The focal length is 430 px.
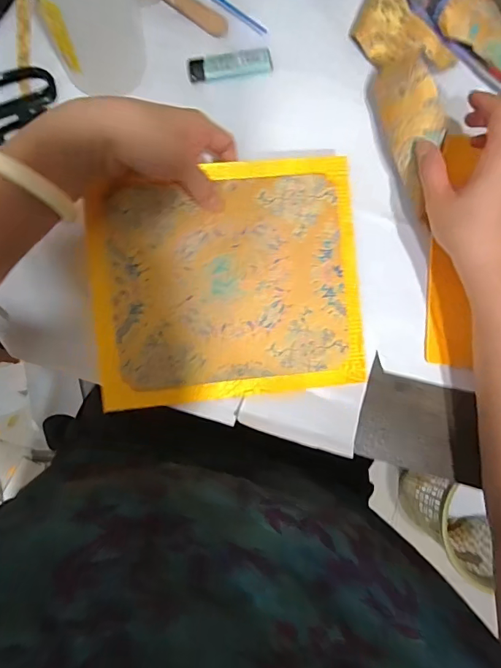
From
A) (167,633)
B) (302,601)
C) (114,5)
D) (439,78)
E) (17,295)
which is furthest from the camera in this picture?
(439,78)

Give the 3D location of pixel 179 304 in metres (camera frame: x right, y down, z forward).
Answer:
(-0.063, -0.025, 0.371)

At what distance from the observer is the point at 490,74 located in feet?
1.47

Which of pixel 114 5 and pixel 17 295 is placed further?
pixel 17 295

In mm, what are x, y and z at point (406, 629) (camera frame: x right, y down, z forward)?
(74, 143, 214)

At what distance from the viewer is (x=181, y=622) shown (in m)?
0.19

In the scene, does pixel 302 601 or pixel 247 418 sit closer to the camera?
pixel 302 601

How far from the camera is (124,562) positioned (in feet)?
0.68

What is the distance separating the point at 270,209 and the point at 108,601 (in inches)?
12.24

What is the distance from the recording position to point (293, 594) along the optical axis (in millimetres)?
222

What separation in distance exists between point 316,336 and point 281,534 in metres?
0.18

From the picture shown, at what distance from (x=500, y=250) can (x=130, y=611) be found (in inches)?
13.61

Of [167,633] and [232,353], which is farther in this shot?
[232,353]

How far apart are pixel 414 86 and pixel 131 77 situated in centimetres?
25.2

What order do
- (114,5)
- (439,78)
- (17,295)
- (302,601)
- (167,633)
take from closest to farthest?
1. (167,633)
2. (302,601)
3. (114,5)
4. (17,295)
5. (439,78)

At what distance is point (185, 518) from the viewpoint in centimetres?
24.3

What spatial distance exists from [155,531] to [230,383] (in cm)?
16.5

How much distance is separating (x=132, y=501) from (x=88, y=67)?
356 millimetres

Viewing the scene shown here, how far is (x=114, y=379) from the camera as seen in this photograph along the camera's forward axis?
361 millimetres

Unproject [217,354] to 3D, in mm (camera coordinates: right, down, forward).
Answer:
(-30, 18, 375)

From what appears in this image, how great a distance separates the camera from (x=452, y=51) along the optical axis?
45.1cm

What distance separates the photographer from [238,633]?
18.7 cm

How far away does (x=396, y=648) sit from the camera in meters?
0.20
